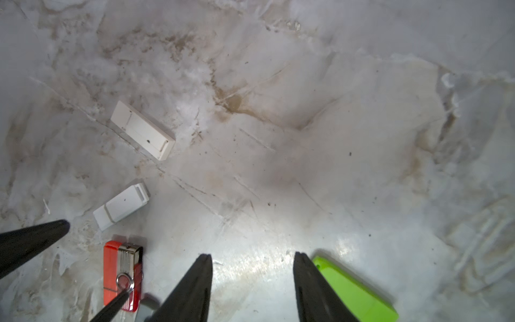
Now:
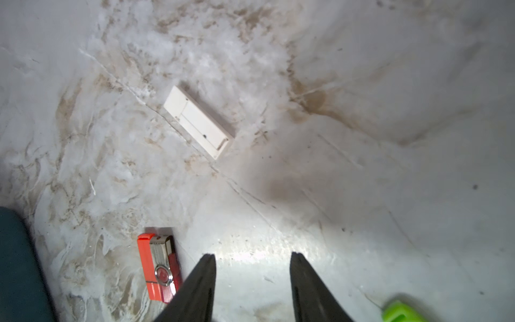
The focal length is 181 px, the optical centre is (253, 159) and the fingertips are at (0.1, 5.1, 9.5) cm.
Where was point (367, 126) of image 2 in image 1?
[273, 118]
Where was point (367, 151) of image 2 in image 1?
[276, 137]
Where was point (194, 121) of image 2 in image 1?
[139, 130]
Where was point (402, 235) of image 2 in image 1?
[311, 200]
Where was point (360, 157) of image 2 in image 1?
[272, 143]
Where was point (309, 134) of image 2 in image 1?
[233, 129]
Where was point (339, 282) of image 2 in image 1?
[272, 251]
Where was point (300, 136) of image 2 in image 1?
[227, 132]
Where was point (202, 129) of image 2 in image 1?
[146, 136]
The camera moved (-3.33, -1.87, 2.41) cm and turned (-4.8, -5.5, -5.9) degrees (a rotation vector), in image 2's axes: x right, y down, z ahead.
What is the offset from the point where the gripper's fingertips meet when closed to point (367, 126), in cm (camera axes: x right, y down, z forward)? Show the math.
Same point in image 1: (273, 118)
Lens distortion: small
Corrected for the turn = (273, 118) rotated by (4.8, 5.5, 5.9) degrees = (297, 104)
Parallax in x = 297 - 367 = -70 px
Pixels from centre = 297 - 253 = 44 px
Depth = (focal length · move right - pixels from centre · move ahead) / parallax = (181 · (-3.33) - 44 · 2.41) / (-70) = (-602.73 - 106.04) / (-70) = -708.77 / (-70) = 10.1 cm
Right of the camera = (x - centre x) · depth / focal length = (367 - 253) · 10.1 / 181 = 6.4 cm
Down from the camera = (y - centre y) · depth / focal length = (126 - 159) · 10.1 / 181 = -1.8 cm
Offset = (right, down, depth) - fingertips = (6.4, -1.8, 10.1) - (0.1, 5.1, 9.5) = (6.3, -6.9, 0.6) cm
Between the fingers? no
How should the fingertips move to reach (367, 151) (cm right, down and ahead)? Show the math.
Same point in image 1: (276, 137)
Lens distortion: small
Corrected for the turn = (276, 137) rotated by (4.8, 5.5, 5.9) degrees = (297, 124)
Parallax in x = 297 - 367 = -70 px
Pixels from centre = 297 - 253 = 44 px
Depth = (focal length · move right - pixels from centre · move ahead) / parallax = (181 · (-3.33) - 44 · 2.41) / (-70) = (-602.73 - 106.04) / (-70) = -708.77 / (-70) = 10.1 cm
Right of the camera = (x - centre x) · depth / focal length = (367 - 253) · 10.1 / 181 = 6.4 cm
Down from the camera = (y - centre y) · depth / focal length = (151 - 159) · 10.1 / 181 = -0.4 cm
Offset = (right, down, depth) - fingertips = (6.4, -0.4, 10.1) - (0.1, 5.1, 9.5) = (6.3, -5.5, 0.6) cm
Between the fingers? no
